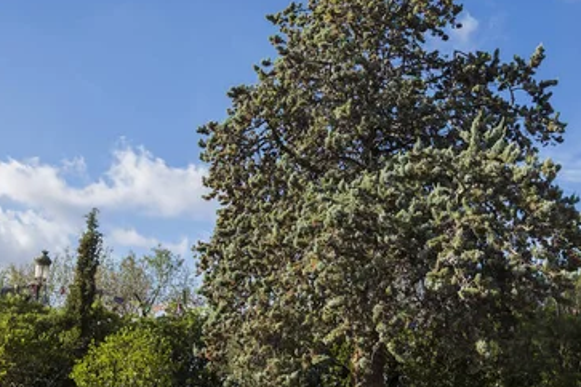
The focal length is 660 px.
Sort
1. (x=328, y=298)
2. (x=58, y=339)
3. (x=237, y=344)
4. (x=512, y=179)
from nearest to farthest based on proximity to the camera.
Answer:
(x=512, y=179) < (x=328, y=298) < (x=237, y=344) < (x=58, y=339)

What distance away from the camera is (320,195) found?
9.91m

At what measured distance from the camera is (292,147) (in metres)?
11.8

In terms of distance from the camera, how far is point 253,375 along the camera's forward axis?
12.1 metres

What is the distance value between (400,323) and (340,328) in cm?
86

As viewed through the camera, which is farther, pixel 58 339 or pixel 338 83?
pixel 58 339

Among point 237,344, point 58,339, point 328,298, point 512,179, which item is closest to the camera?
point 512,179

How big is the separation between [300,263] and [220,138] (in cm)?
316

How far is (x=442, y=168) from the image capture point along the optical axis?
9292mm

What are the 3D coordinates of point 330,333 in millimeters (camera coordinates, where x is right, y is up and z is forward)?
(580, -2022, 9635)

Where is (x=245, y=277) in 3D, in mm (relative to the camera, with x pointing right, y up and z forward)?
(-775, -1453, 11537)

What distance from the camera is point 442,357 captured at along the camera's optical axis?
529 inches

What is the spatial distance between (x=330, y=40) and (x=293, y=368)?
5.67 metres

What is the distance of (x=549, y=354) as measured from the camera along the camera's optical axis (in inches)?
511

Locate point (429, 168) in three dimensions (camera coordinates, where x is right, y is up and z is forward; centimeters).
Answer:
(198, 35, 943)

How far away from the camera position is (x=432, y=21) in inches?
470

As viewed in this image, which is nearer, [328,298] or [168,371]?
[328,298]

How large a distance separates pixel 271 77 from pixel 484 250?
5074 mm

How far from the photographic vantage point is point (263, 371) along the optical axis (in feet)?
37.4

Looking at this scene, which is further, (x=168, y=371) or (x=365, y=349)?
(x=168, y=371)

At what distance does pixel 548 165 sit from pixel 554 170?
0.10m

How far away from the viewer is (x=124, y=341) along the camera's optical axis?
1275cm

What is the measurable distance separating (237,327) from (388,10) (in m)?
6.23
